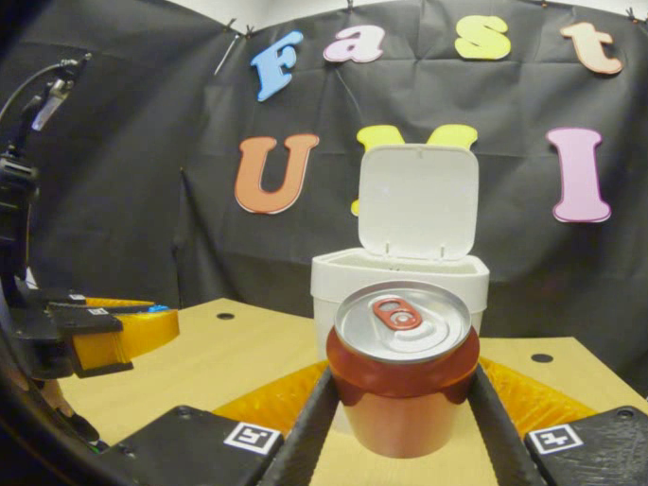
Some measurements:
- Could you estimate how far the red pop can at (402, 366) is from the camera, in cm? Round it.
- 10 cm.
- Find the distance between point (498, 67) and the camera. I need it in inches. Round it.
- It's about 26 in away.
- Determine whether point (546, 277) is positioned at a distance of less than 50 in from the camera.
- yes
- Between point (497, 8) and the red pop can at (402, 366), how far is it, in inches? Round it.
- roughly 50 in
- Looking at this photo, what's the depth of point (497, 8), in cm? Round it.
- Roughly 63 cm from the viewpoint.
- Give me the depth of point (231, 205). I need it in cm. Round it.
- The depth is 105 cm.
